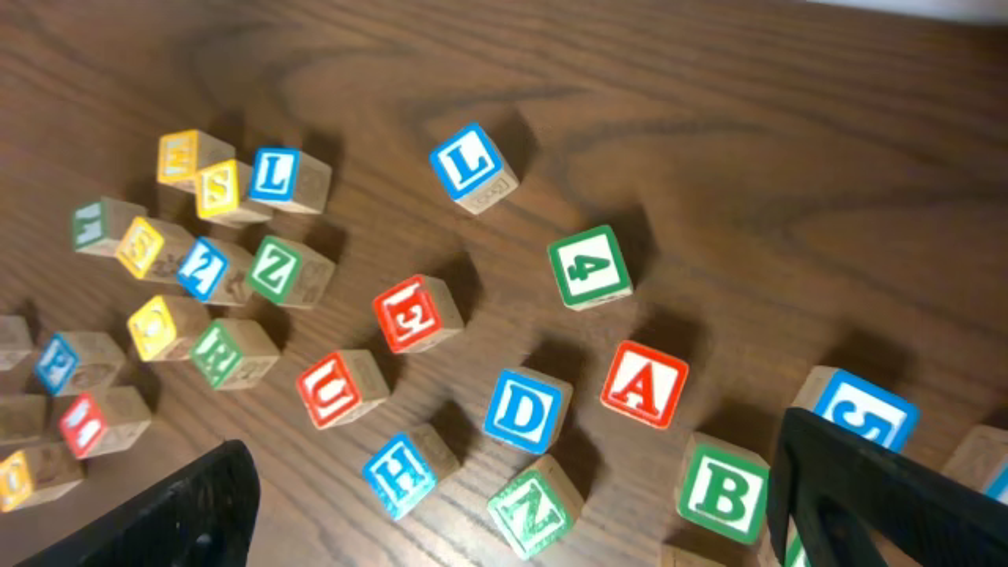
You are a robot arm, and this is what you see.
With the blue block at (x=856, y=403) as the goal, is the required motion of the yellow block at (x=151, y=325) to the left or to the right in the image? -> right
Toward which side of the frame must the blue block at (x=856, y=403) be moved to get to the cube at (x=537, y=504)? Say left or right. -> left
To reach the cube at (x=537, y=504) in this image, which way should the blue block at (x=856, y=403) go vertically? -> down
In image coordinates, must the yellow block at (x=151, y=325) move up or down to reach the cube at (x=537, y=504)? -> down
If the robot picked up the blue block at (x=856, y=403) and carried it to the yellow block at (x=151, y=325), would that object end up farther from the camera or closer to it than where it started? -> farther
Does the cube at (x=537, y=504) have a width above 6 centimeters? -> no
